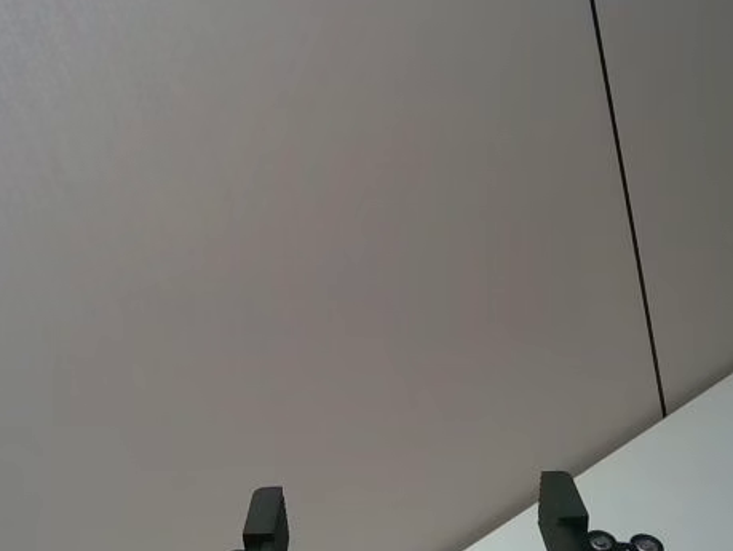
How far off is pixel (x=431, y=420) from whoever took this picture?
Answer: About 45.2 centimetres
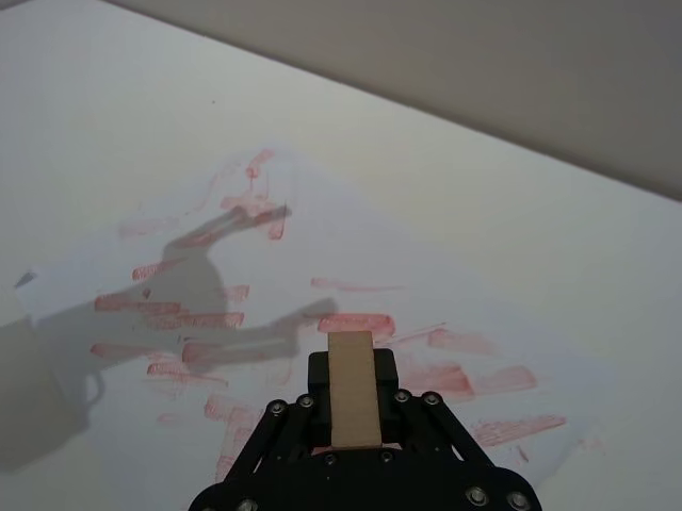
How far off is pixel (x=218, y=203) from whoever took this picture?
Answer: About 29.6 centimetres
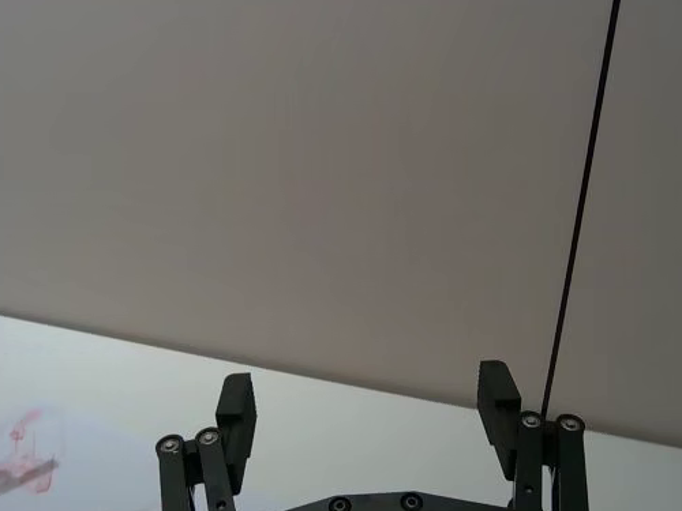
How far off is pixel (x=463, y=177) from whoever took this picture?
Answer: About 42.3 centimetres
